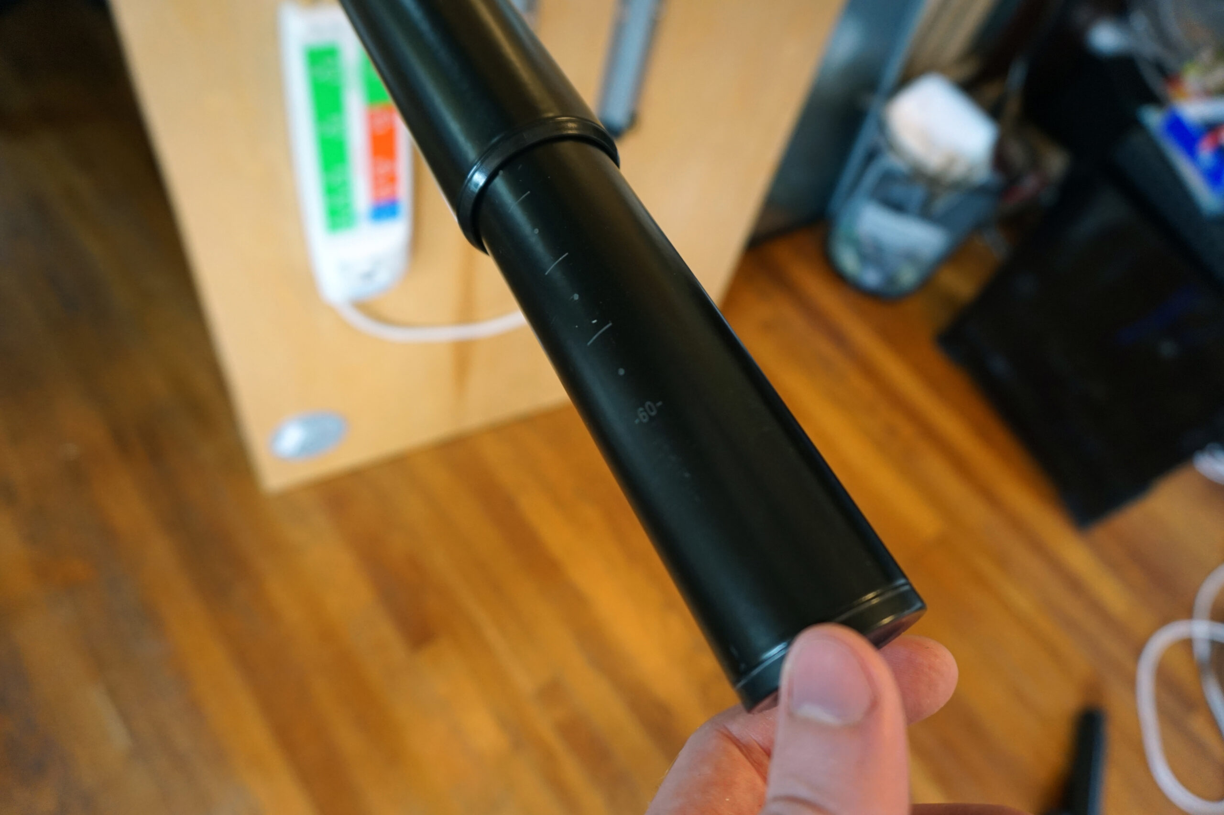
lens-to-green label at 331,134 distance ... 586 mm
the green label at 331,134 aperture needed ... 19 mm
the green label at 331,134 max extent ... 120 mm
